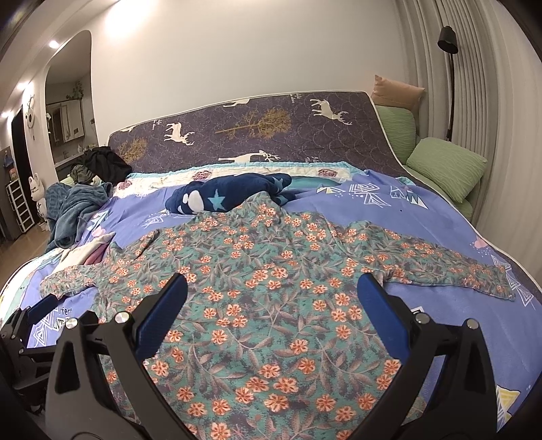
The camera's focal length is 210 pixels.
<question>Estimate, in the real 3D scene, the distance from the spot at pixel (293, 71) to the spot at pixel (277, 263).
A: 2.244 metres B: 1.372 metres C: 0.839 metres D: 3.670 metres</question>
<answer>B: 1.372 metres</answer>
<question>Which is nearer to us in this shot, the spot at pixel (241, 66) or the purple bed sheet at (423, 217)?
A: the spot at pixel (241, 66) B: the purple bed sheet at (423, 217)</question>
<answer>B: the purple bed sheet at (423, 217)</answer>
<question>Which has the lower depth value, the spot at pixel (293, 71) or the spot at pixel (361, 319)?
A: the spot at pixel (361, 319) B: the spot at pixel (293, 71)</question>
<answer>A: the spot at pixel (361, 319)</answer>
